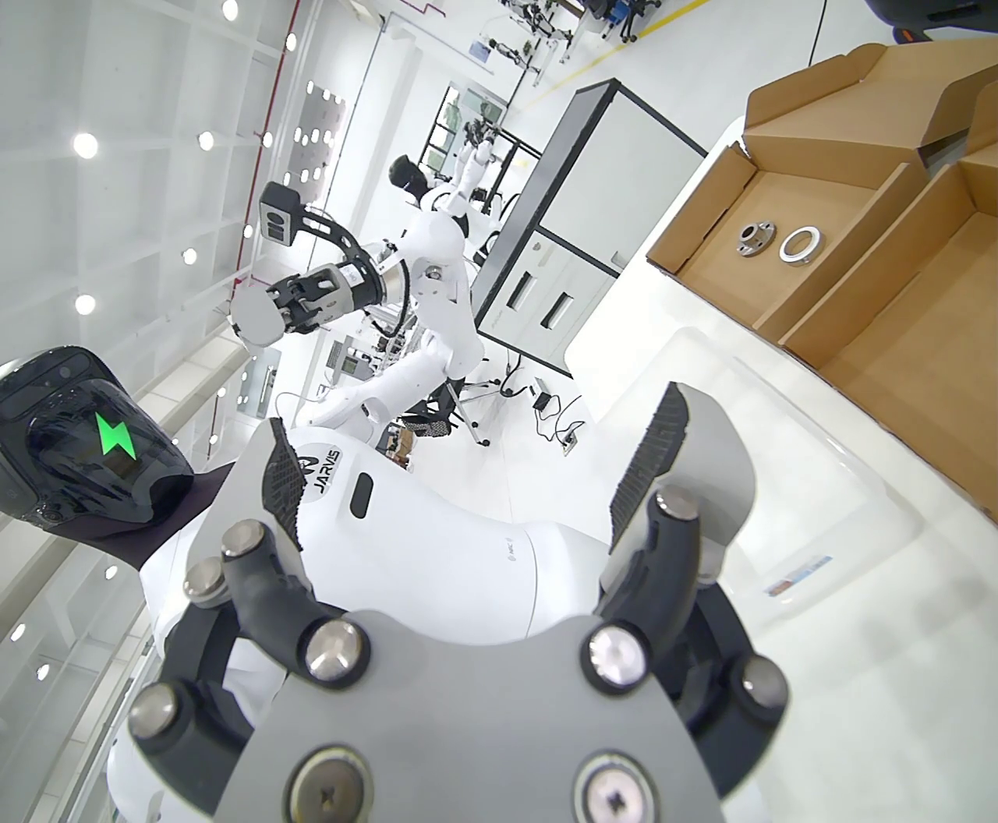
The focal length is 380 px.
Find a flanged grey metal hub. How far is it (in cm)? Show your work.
Position in the image: (755, 235)
Endpoints: (740, 253), (770, 222)
Size in the image = sqrt((770 - 740)**2 + (253 - 222)**2) = 43 px
Actual size ~ 5.7 cm
Distance from the camera = focal length * actual size / size in the image = 380 * 5.7 / 43 = 50.4 cm
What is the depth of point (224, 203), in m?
4.22
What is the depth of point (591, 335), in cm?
89.1
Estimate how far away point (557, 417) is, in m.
2.52
